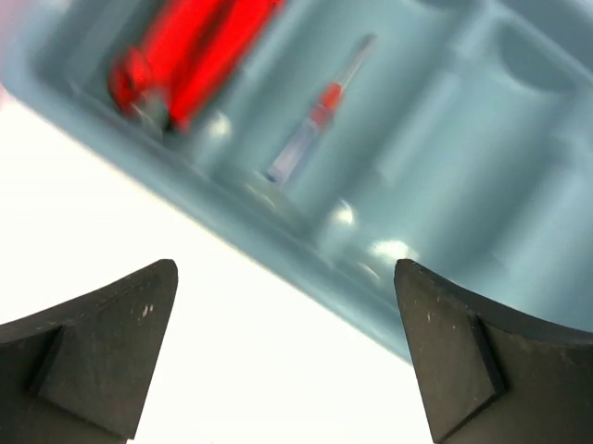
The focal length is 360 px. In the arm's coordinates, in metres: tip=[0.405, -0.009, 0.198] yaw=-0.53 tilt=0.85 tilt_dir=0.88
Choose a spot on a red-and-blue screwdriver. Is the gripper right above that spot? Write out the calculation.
Red-and-blue screwdriver: at (299, 145)
Going straight down, the gripper lands at: (256, 233)
Gap right in the image ≈ 0.040 m
Gap up in the image ≈ 0.082 m
Image right, in the arm's axes = (cos(yaw), sin(yaw)) = (cos(-0.53), sin(-0.53)) = (0.863, -0.506)
Image up, in the arm's axes = (-sin(yaw), cos(yaw)) = (0.506, 0.863)
Move = gap right · image right + gap up · image up = 0.040 · (0.863, -0.506) + 0.082 · (0.506, 0.863) = (0.076, 0.051) m
New position = tip + move = (0.405, -0.009) + (0.076, 0.051) = (0.481, 0.042) m
Distance to move = √(0.076² + 0.051²) = 0.092 m
Lined up (within 0.02 m)? 0.092 ≥ 0.02, so no
